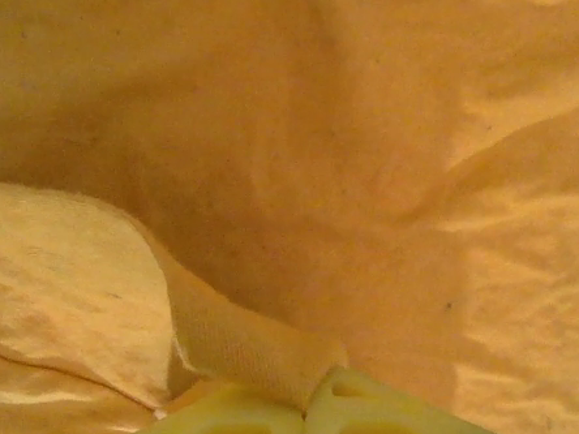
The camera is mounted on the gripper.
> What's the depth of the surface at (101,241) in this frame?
In this image, the depth of the surface at (101,241) is roughly 15.9 centimetres.
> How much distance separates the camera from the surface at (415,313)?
The camera sees the surface at (415,313) at a depth of 22.1 centimetres.
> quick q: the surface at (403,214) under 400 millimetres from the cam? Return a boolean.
true
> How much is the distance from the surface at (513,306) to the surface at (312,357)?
The straight-line distance between the surface at (513,306) and the surface at (312,357) is 17.7 centimetres.
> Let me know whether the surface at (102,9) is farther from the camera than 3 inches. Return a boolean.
true
